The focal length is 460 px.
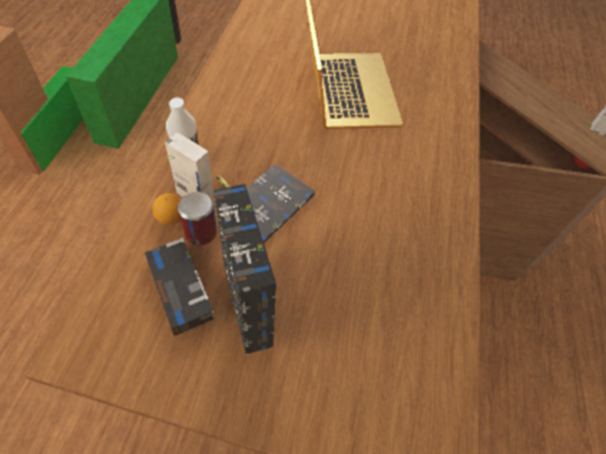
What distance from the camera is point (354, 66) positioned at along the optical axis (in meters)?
1.39

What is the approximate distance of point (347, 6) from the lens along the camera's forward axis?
5.244ft

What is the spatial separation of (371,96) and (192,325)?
2.670ft

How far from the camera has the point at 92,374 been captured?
0.87 m

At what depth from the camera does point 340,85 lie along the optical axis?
4.401ft

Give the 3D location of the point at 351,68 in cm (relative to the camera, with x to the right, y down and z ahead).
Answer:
(14.7, -48.7, 139.0)

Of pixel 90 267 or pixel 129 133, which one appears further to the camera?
pixel 129 133

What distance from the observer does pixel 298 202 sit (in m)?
1.10

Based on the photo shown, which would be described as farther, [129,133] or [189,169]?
[129,133]

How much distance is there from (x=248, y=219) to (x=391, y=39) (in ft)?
3.42

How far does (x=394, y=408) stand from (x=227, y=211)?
0.47 metres

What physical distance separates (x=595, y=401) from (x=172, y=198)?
168.9 centimetres

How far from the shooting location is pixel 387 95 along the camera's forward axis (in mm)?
1331

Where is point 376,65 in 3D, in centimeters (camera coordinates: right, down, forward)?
(22.3, -50.0, 140.5)

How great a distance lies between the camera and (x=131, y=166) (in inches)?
87.79

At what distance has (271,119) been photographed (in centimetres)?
126.4

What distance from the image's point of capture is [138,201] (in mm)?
1084

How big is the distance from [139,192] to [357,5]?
3.462ft

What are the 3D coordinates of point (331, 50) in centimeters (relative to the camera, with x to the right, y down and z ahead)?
(9.0, -56.6, 145.1)

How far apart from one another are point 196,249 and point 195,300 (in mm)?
143
